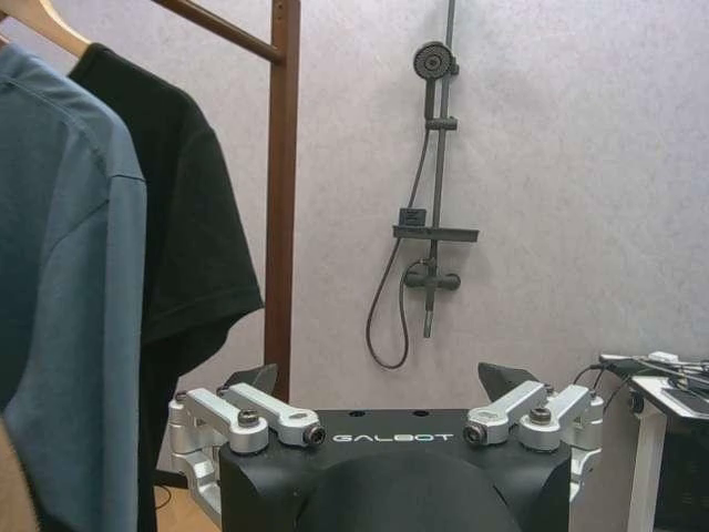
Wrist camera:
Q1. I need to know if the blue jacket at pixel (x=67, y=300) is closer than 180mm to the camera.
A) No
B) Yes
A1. A)

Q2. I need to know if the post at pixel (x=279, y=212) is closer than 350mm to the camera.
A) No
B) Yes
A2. A)

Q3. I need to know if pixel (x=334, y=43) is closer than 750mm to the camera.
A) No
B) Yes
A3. A)

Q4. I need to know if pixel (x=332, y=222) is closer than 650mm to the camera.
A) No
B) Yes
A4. A)

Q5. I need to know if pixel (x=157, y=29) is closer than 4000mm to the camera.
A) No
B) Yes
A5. B)

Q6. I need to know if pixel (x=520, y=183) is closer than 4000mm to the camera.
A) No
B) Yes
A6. B)

